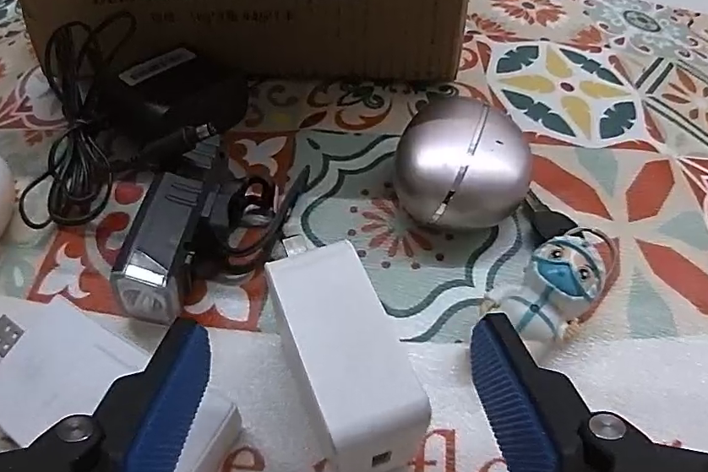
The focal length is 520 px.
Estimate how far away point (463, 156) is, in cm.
17.7
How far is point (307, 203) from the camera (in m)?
0.202
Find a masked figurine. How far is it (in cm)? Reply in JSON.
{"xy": [563, 285], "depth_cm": 14.3}
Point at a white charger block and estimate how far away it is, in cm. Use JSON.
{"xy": [348, 370], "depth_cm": 10.7}
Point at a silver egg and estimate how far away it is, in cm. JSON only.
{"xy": [462, 163], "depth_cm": 17.5}
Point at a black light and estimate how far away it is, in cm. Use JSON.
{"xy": [162, 260], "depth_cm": 15.1}
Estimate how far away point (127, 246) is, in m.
0.152
